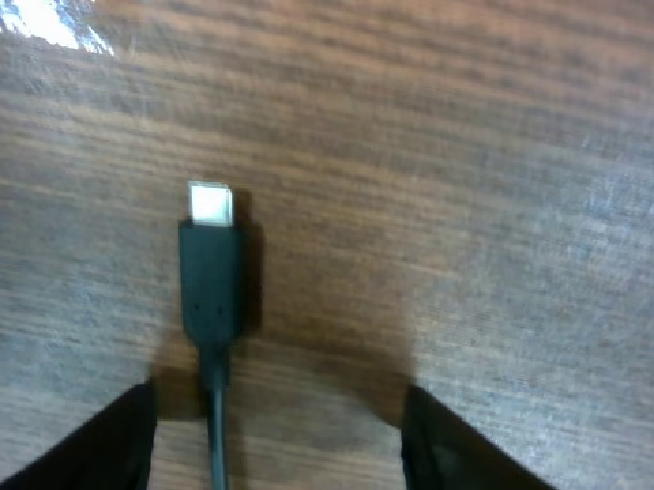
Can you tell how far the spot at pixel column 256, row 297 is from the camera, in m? 0.087 meters
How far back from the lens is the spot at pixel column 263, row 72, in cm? 7.4 centimeters
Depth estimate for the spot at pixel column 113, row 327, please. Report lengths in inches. 3.4 inches
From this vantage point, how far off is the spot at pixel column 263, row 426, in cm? 9.7 centimeters
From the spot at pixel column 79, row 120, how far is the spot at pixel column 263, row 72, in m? 0.034 meters
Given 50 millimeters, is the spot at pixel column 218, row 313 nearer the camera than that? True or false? false
